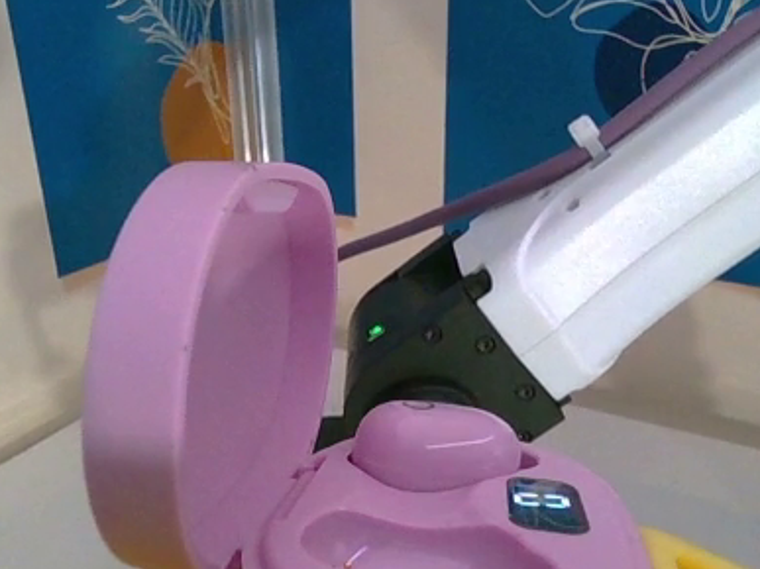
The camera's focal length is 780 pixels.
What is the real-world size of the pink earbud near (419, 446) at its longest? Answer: 0.02 metres.
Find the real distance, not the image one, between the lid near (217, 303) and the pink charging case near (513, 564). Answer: 0.04 metres.
